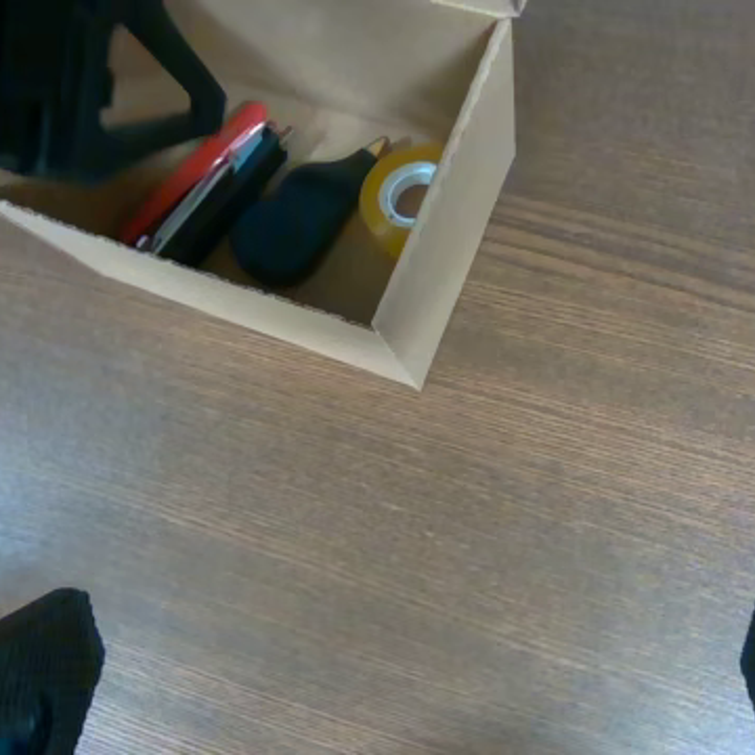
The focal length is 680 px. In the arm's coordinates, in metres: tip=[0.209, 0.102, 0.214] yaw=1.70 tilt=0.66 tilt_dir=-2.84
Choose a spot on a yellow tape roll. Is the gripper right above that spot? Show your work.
Yellow tape roll: pixel (403, 170)
Where the gripper would land: (493, 559)
Offset right in the image: about -0.040 m
Offset up in the image: about 0.189 m
Image right, in the arm's axes = (cos(yaw), sin(yaw)) = (cos(1.70), sin(1.70)) = (-0.129, 0.992)
Image up, in the arm's axes = (-sin(yaw), cos(yaw)) = (-0.992, -0.129)
Move = offset right * image right + offset up * image up = -0.040 * (-0.129, 0.992) + 0.189 * (-0.992, -0.129) = (-0.182, -0.064) m
New position = tip + move = (0.209, 0.102) + (-0.182, -0.064) = (0.027, 0.038) m
Distance to move = sqrt((-0.182)^2 + (-0.064)^2) = 0.193 m
Lined up (within 0.02 m)? 0.193 >= 0.02, so no
